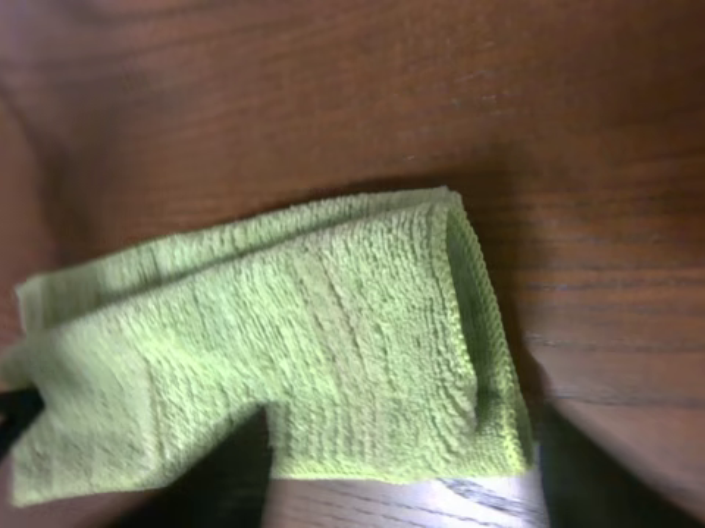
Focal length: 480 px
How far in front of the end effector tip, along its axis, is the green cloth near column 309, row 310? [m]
0.077 metres
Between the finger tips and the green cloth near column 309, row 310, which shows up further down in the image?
the finger tips
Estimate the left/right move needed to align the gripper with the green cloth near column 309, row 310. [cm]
3.3 centimetres to the left
